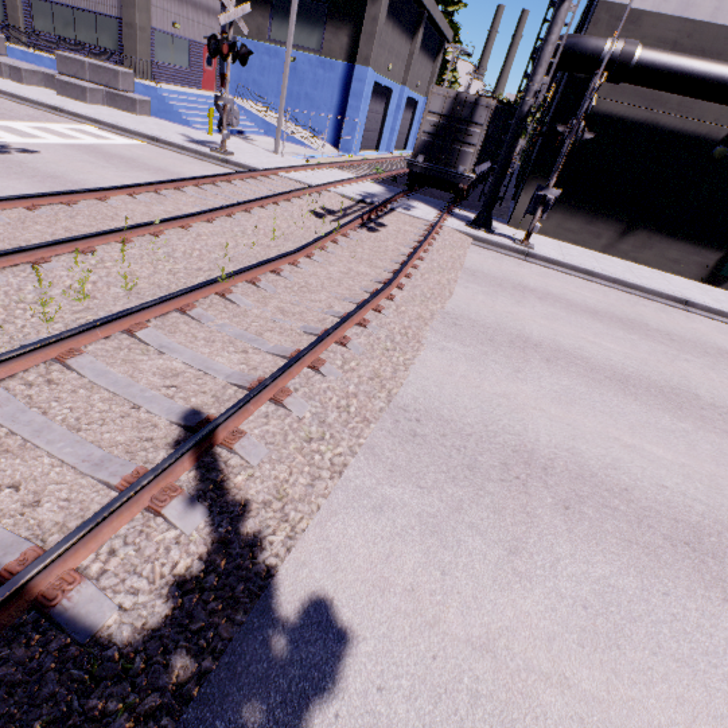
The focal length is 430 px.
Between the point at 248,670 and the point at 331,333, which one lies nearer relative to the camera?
the point at 248,670

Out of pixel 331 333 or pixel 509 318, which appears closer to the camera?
pixel 331 333

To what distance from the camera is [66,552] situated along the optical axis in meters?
2.68

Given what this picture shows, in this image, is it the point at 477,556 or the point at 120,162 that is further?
the point at 120,162

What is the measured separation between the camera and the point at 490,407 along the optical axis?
20.0ft

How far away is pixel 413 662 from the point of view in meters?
3.03

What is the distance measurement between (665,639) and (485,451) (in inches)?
87.6

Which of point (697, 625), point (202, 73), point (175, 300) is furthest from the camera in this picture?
point (202, 73)

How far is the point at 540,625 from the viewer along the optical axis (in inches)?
138

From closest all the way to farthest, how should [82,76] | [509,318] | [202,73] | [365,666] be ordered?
1. [365,666]
2. [509,318]
3. [82,76]
4. [202,73]

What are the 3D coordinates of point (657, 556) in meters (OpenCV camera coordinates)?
(2.93, 1.92, 4.46)

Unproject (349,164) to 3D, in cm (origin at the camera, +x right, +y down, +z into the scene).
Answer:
(-83, -1064, 2270)

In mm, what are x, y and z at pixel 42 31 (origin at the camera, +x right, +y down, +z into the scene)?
(-18173, -18779, 23278)

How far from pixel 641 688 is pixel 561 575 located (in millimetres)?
878

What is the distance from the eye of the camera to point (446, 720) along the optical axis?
2794mm

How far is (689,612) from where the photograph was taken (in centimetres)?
398

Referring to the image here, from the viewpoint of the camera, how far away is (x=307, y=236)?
419 inches

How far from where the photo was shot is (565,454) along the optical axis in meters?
5.58

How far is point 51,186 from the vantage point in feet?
31.7

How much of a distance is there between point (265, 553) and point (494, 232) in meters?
15.3

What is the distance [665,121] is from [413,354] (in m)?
15.1

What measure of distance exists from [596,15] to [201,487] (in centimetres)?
1878

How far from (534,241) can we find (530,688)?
15.8 m
